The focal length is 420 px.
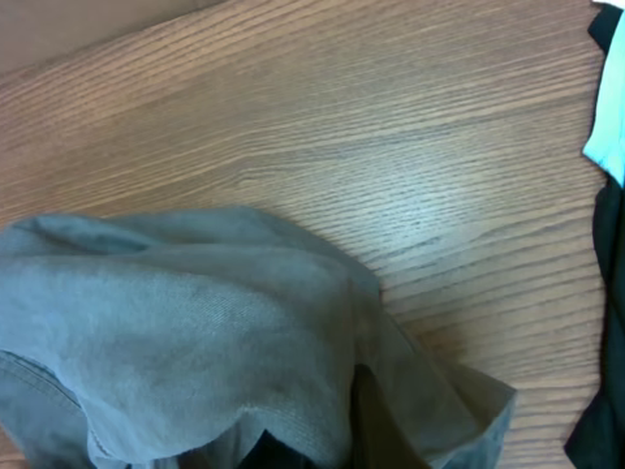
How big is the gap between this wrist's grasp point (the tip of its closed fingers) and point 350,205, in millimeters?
262

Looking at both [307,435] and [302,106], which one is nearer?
[307,435]

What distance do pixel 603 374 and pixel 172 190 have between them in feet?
1.230

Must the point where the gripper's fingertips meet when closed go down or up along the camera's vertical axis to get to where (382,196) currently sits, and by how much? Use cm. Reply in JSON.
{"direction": "up", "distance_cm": 6.6}

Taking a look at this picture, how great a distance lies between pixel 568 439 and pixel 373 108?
29.2cm

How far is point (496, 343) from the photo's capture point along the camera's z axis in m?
0.311

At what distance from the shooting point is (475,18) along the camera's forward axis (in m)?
0.337

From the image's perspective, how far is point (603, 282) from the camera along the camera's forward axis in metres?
0.296

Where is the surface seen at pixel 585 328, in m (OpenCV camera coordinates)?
(0.200, 0.069, 0.297)

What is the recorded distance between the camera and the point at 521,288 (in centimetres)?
31.1

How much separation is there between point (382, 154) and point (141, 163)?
0.224m

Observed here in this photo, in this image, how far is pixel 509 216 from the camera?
1.041 ft

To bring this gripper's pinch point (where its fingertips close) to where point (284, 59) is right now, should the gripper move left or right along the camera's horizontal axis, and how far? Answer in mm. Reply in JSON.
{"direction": "left", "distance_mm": 29}

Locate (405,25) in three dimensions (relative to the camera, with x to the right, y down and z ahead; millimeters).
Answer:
(79, -177, 351)

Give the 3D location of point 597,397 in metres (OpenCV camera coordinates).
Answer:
(0.203, 0.117, 0.289)

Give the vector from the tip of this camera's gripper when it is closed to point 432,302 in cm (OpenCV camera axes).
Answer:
(9.0, 1.9, 23.1)

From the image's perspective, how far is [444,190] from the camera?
0.331 metres

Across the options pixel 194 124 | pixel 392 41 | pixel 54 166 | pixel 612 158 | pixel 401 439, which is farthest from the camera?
pixel 54 166

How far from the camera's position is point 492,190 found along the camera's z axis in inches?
12.68

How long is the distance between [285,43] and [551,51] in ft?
0.722

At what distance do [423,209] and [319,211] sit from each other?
0.085 meters

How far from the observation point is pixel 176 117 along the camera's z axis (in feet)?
1.299

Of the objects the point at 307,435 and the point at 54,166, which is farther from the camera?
the point at 54,166

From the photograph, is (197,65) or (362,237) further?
(197,65)

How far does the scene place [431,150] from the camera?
0.337 meters

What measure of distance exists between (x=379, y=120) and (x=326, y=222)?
0.096 metres

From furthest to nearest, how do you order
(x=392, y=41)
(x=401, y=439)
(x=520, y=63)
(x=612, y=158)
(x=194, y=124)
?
(x=194, y=124), (x=392, y=41), (x=520, y=63), (x=612, y=158), (x=401, y=439)
